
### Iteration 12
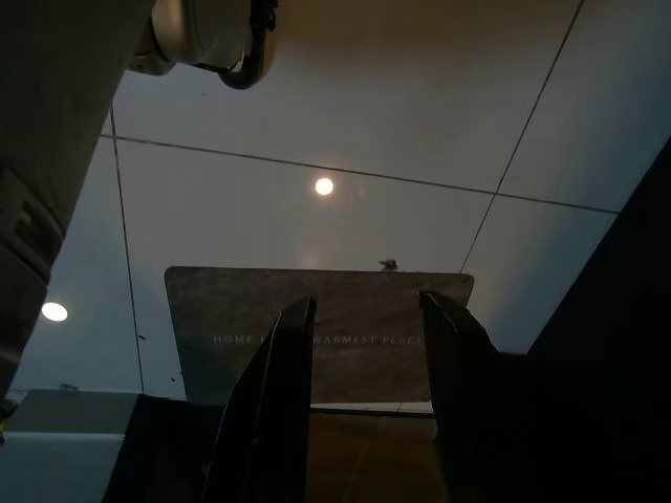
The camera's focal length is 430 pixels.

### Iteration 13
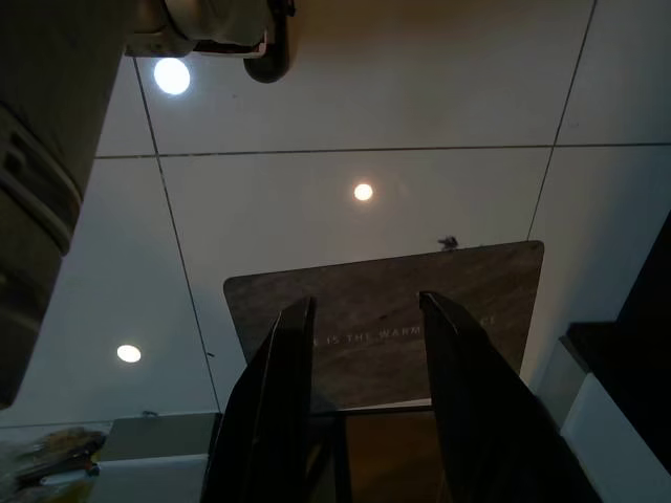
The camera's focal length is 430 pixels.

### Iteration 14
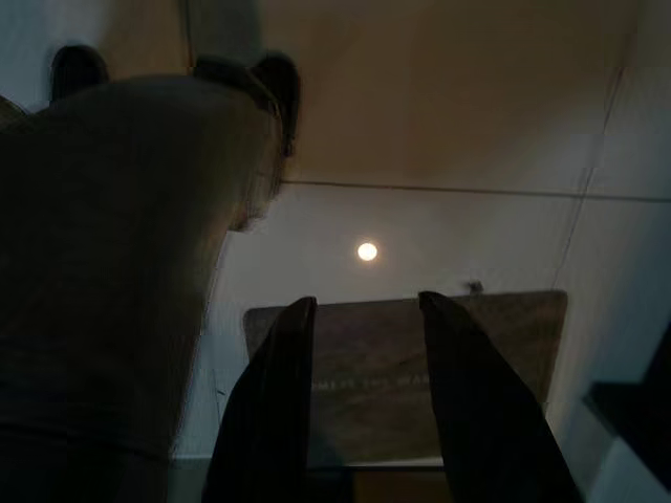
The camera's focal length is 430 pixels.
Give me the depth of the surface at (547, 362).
770 mm.
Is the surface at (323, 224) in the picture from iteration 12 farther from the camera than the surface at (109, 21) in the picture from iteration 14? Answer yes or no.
Yes.
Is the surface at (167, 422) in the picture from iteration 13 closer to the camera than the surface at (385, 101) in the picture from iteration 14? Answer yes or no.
No.
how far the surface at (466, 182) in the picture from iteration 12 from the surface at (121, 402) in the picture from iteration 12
835 mm.
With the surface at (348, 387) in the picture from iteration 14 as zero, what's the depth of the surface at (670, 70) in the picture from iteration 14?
-198 mm.
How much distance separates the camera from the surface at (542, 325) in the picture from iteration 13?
837 mm.
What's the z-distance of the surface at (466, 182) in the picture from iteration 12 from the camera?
676 mm.
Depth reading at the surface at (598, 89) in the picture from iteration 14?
589 mm.
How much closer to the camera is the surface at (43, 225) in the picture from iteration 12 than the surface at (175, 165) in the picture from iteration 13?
498 mm.
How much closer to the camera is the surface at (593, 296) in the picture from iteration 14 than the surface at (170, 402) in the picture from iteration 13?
181 mm.
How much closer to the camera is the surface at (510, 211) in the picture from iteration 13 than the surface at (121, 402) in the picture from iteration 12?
210 mm.
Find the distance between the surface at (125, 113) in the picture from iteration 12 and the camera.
587 mm.
